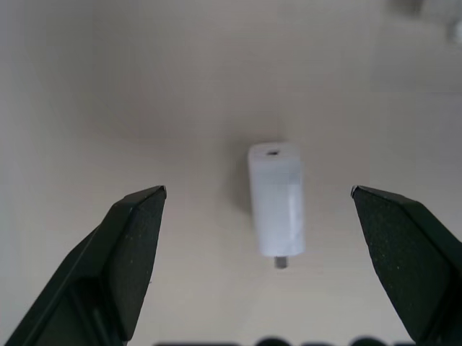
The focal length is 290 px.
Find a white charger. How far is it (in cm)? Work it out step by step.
Position in the image: (276, 198)
Edges: (252, 206), (303, 203)
Apparent span = sqrt((303 - 252)**2 + (206 - 203)**2) = 51 px
True span ~ 2.4 cm
Distance from the camera = focal length * true span / apparent span = 290 * 2.4 / 51 = 13.6 cm
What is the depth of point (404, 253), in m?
0.073
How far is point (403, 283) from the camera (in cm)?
7.4
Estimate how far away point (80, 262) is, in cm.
6.1
